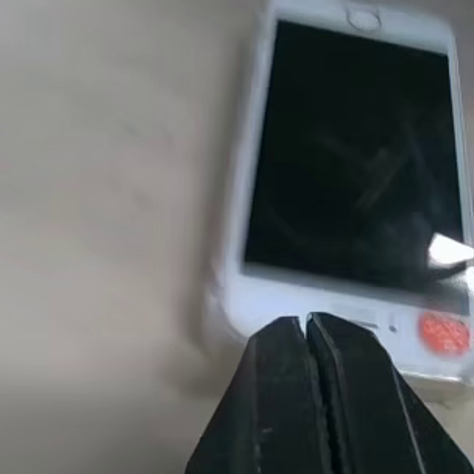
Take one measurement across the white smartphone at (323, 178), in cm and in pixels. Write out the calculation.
True span: about 5.6 cm
Endpoints: (233, 162), (473, 206)
Span in pixels = sqrt((473 - 233)^2 + (206 - 162)^2) = 244 px
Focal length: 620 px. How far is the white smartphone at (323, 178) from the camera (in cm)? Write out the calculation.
Distance from the camera = focal length * true span / span in pixels = 620 * 5.6 / 244 = 14.2 cm
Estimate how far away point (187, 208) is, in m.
0.14
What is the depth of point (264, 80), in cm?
15.4
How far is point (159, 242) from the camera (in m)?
0.13
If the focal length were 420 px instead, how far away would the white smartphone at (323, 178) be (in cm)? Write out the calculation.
Distance from the camera = focal length * true span / span in pixels = 420 * 5.6 / 244 = 9.6 cm
